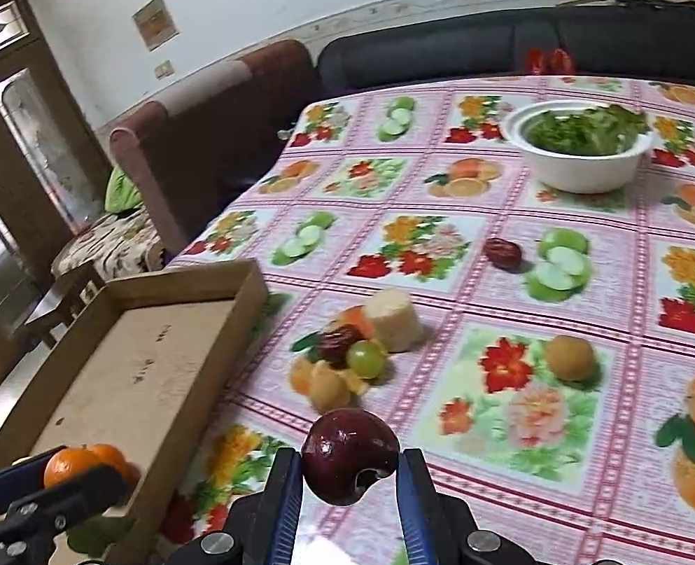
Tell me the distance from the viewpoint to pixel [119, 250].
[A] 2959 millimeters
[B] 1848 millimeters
B
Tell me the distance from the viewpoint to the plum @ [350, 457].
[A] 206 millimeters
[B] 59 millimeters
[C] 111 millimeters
C
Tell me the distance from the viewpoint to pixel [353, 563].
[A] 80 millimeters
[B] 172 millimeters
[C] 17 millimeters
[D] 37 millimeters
B
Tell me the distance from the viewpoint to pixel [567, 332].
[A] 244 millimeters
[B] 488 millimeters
A
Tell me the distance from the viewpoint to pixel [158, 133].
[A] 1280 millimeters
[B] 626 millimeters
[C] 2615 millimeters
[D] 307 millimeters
A
